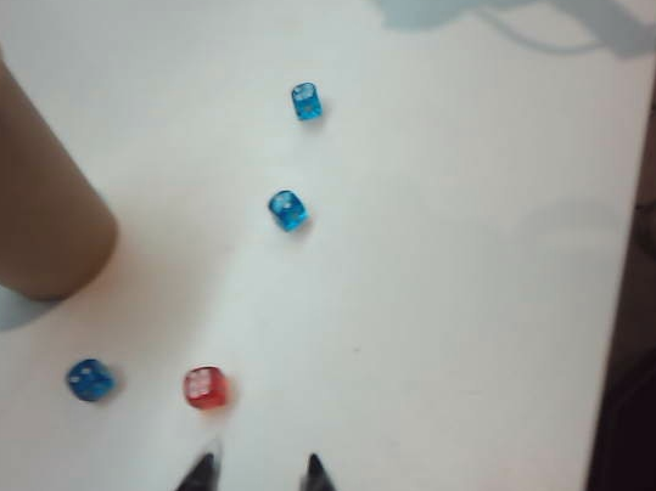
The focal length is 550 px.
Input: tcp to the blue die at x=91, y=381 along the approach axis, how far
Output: 9.0cm
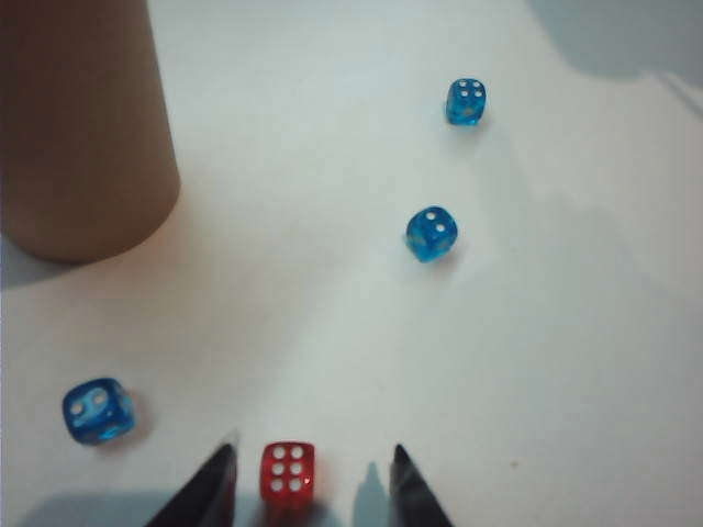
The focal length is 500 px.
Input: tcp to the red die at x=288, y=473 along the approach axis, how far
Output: 0.8cm
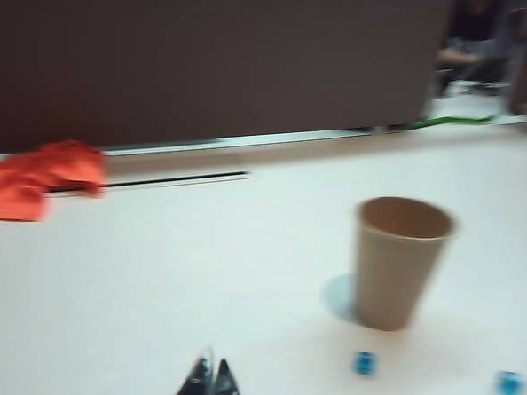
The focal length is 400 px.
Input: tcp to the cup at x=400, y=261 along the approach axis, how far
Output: 17.5cm
